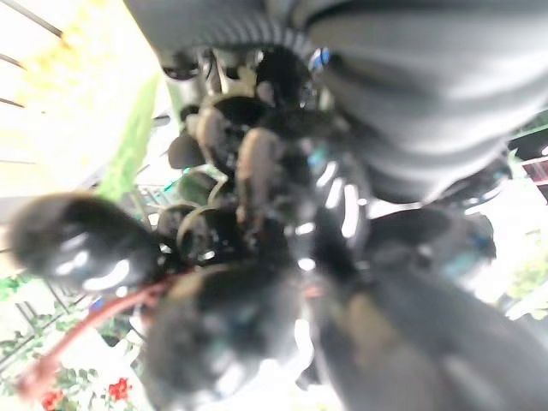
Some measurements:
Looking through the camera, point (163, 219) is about 90 mm away.
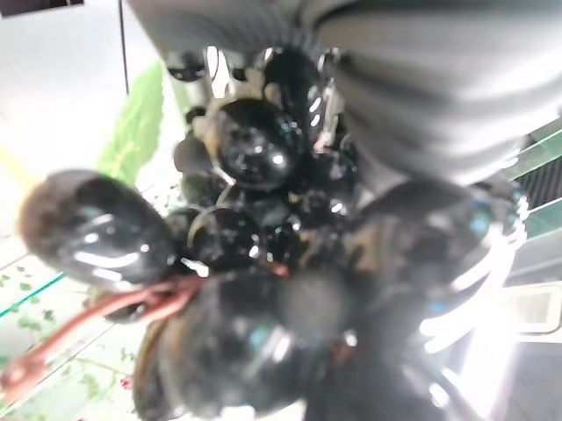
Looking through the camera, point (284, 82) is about 106 mm away.
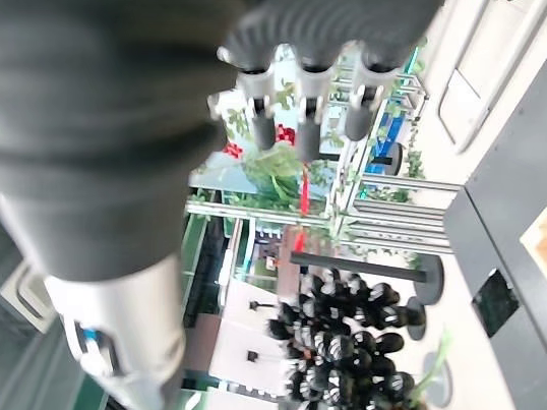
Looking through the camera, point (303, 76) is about 143 mm away.
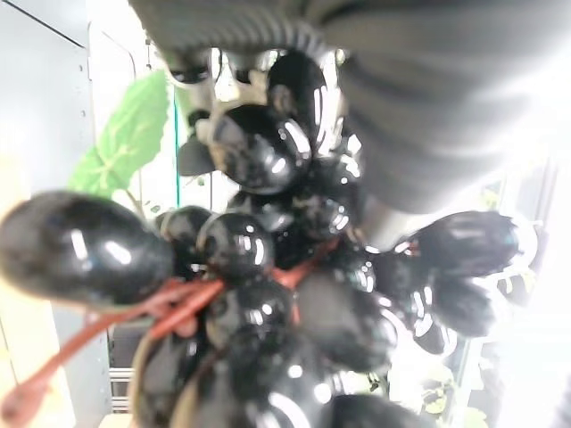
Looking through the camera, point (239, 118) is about 70 mm away.
